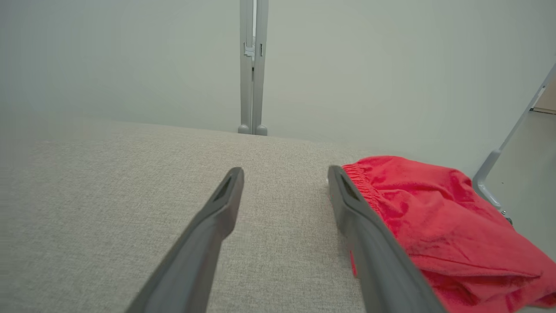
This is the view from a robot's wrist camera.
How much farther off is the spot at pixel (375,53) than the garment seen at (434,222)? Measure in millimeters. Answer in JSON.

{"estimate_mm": 395}

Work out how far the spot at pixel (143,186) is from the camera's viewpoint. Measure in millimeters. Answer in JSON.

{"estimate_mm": 262}

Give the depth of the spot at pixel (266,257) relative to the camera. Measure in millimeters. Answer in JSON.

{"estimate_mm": 200}

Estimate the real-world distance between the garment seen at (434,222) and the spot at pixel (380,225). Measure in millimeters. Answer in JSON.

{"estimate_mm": 132}

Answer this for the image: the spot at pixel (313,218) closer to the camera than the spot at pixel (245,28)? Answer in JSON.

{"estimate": true}

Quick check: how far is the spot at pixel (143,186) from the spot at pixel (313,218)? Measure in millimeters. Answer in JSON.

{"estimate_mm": 213}

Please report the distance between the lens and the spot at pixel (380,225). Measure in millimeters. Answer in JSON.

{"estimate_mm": 74}

